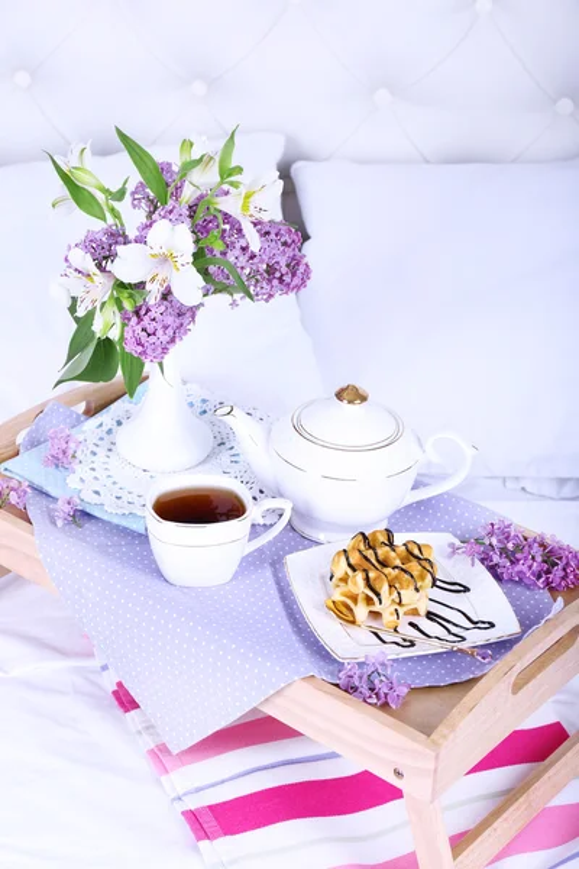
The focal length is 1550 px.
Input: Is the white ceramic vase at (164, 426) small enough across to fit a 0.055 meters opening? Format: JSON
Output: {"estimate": false}
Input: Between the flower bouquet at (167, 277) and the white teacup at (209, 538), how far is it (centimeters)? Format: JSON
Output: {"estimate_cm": 20.4}
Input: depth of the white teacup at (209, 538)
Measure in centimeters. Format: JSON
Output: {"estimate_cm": 118.4}
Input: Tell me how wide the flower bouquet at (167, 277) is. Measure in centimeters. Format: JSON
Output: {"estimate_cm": 18.8}
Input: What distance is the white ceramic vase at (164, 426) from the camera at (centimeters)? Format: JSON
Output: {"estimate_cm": 134.9}
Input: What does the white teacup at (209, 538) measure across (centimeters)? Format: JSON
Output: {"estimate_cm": 8.8}
